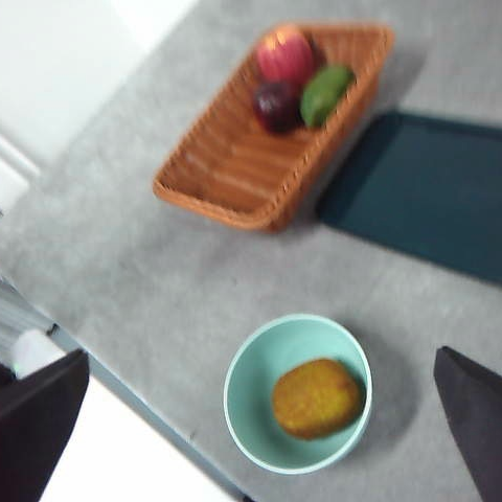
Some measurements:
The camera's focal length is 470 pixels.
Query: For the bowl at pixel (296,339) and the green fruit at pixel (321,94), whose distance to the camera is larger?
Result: green fruit
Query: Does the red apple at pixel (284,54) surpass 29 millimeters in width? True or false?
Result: true
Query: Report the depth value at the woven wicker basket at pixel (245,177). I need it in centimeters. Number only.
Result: 57.2
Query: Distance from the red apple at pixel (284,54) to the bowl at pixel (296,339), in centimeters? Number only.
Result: 34.6
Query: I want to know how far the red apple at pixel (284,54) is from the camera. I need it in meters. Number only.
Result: 0.559
